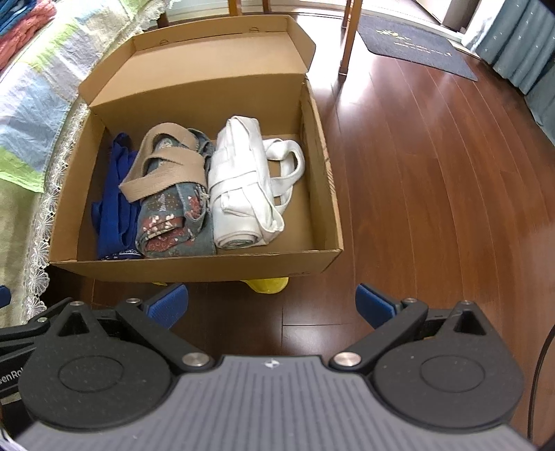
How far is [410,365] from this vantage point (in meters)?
0.050

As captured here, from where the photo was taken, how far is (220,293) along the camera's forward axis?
1.527 ft

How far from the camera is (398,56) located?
0.733 m

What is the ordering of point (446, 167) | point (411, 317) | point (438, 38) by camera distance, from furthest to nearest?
point (438, 38) > point (446, 167) > point (411, 317)

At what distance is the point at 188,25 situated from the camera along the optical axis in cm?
36.7

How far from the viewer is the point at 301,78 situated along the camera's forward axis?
0.286m

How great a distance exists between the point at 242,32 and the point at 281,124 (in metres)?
0.227

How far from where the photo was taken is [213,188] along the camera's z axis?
0.311 meters

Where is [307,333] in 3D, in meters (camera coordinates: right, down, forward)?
(0.065, 0.200, 0.438)

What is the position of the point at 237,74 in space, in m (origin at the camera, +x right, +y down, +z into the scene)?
(-0.043, -0.186, 0.284)

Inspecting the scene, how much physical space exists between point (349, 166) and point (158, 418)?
583 mm

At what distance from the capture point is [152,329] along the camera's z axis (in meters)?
0.069

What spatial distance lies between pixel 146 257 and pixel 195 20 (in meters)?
1.093

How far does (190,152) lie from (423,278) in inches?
19.29

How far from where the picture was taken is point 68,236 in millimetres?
236

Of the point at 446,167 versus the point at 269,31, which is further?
the point at 446,167

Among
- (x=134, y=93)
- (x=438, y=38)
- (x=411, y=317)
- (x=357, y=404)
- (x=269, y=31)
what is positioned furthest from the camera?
(x=438, y=38)

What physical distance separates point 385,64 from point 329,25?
32.0 centimetres

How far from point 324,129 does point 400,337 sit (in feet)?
1.977

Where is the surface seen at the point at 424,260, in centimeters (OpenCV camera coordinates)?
(32.3, 7.8, 47.8)

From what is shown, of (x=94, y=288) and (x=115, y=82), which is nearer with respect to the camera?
(x=115, y=82)

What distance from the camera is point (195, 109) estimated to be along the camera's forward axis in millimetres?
319

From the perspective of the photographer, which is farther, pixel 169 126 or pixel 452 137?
pixel 452 137
